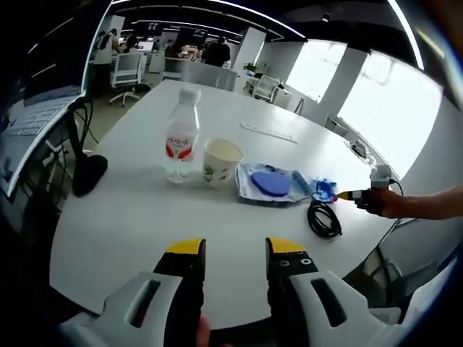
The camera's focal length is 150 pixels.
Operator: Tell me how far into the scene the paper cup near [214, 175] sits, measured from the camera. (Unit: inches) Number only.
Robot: 11.0
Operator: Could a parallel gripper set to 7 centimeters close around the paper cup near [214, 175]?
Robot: Yes
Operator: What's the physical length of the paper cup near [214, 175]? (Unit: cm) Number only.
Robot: 9.0
